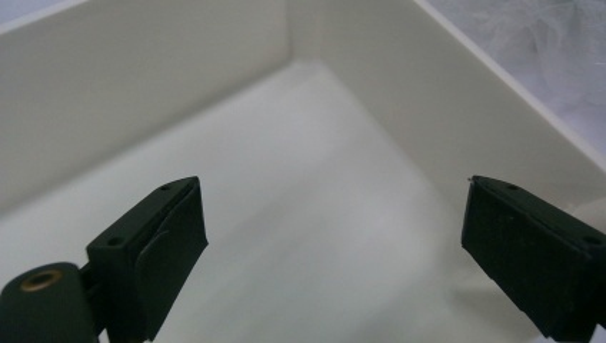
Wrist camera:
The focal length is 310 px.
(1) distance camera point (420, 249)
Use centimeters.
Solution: Point (420, 249) sits about 16.8cm away.
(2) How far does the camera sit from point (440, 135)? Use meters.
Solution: I'd say 0.153m.
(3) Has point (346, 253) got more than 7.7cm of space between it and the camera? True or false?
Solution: true
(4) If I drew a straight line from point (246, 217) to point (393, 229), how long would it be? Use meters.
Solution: Straight line: 0.082m.
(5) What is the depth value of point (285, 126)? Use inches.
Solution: It's roughly 7.6in from the lens.
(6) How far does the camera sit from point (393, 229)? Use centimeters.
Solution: 17.2cm.
